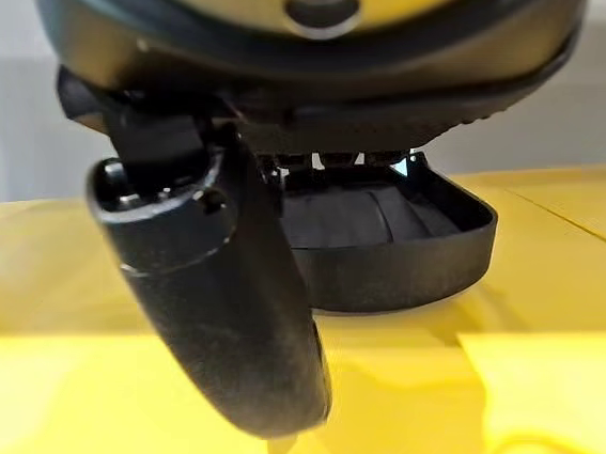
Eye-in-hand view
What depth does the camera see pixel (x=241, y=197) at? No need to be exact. Estimated at 7 cm.
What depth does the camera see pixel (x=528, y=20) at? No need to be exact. Estimated at 5 cm.
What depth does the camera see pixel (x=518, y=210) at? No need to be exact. Estimated at 29 cm.
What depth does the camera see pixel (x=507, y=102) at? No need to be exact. Estimated at 6 cm.
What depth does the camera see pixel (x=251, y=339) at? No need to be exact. Estimated at 8 cm.
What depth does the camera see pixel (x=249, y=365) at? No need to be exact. Estimated at 8 cm.
